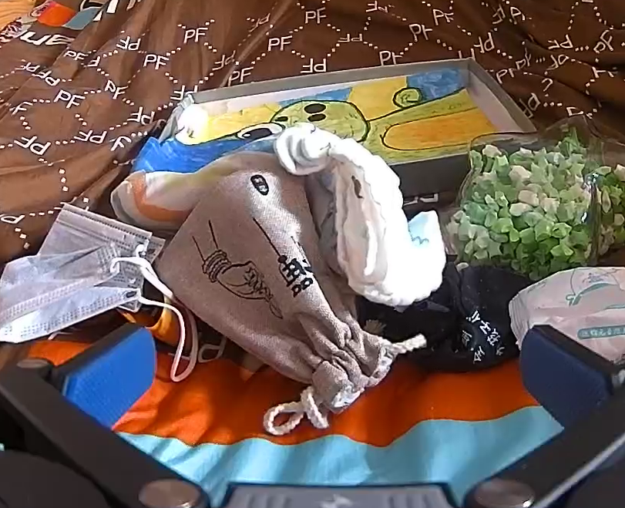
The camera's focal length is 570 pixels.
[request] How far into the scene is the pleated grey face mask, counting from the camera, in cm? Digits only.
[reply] 29.0
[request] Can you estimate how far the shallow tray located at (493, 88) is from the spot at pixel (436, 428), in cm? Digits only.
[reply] 41.9
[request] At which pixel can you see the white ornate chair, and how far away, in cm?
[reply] No white ornate chair in view.
